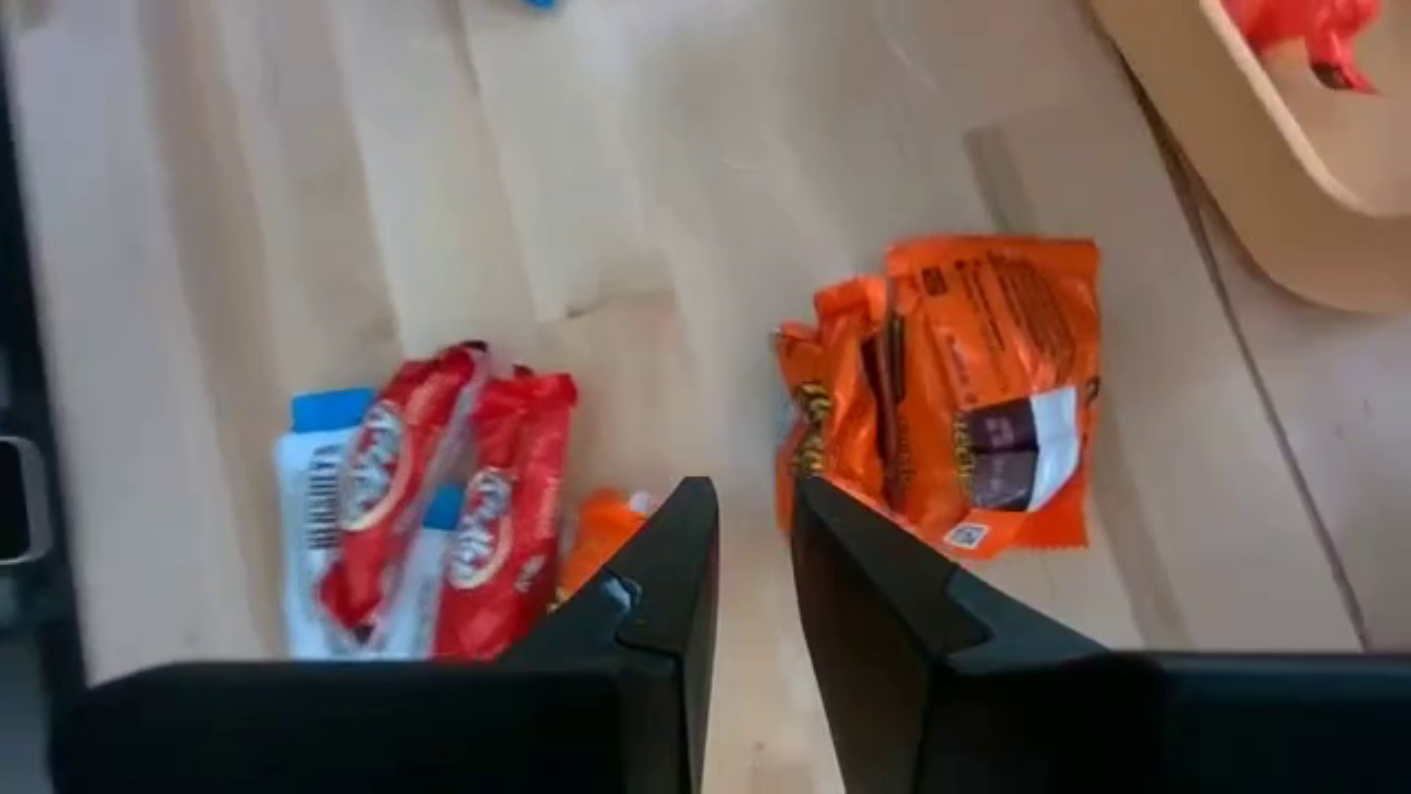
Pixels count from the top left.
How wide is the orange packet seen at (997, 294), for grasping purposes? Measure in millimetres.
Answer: About 44mm.
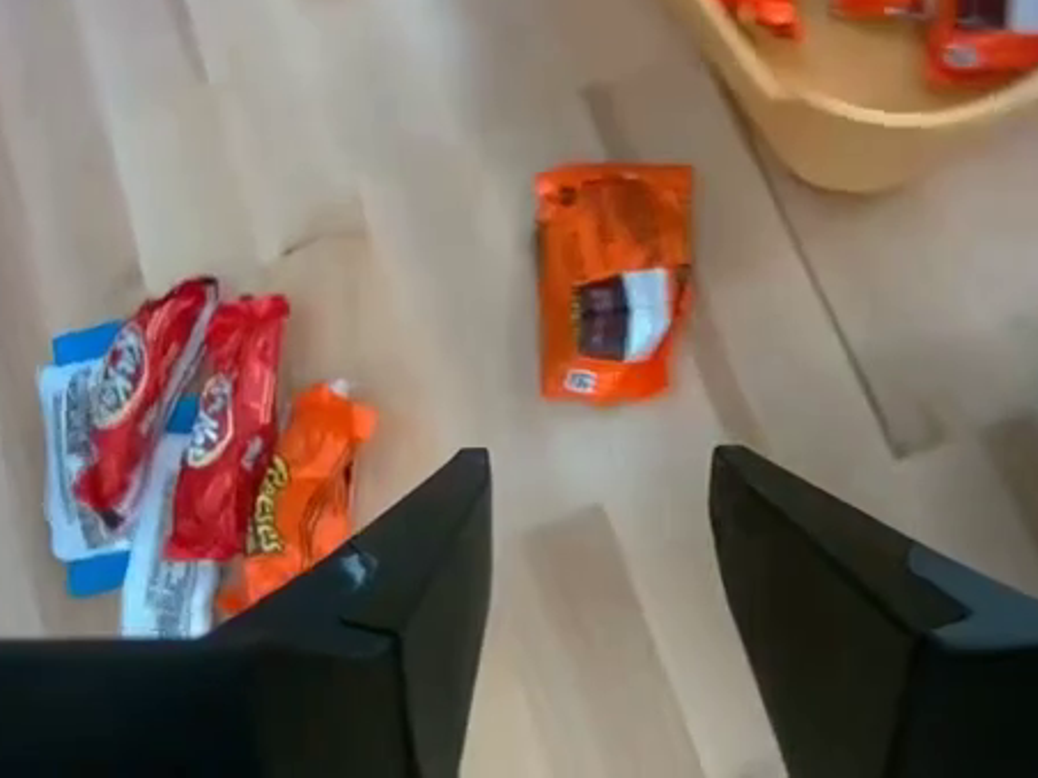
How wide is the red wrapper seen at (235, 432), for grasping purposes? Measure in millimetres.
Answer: About 26mm.
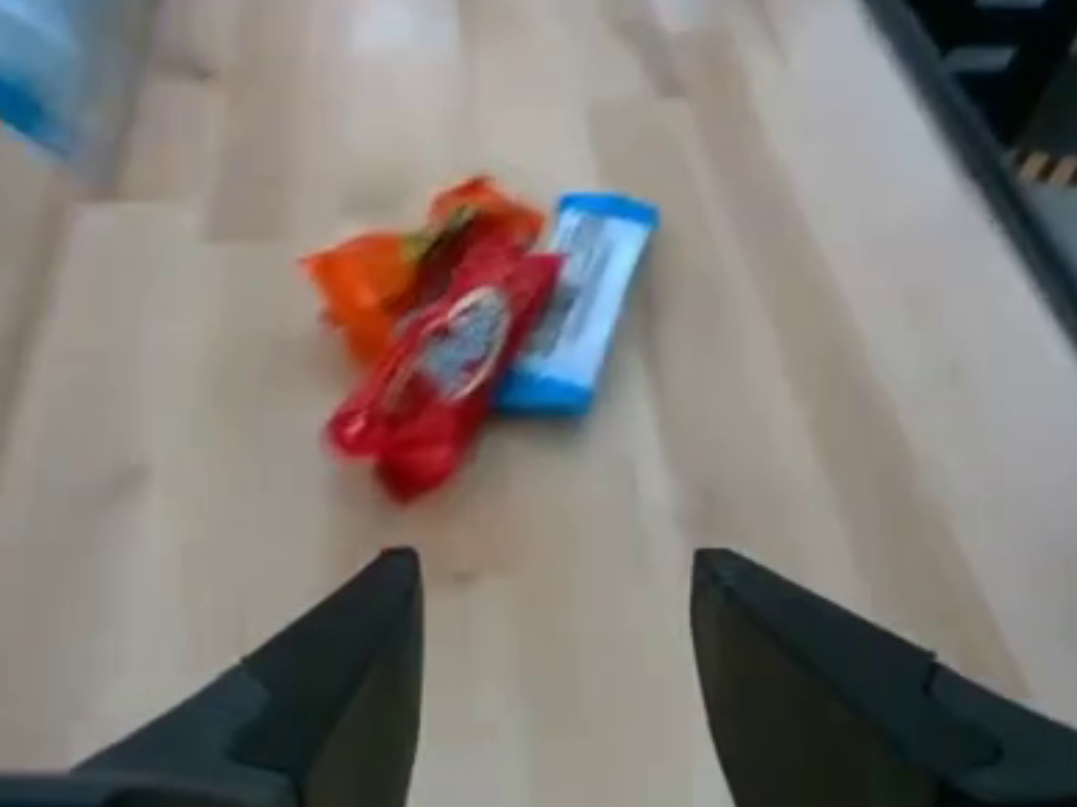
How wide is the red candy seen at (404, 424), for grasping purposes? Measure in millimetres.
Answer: About 29mm.
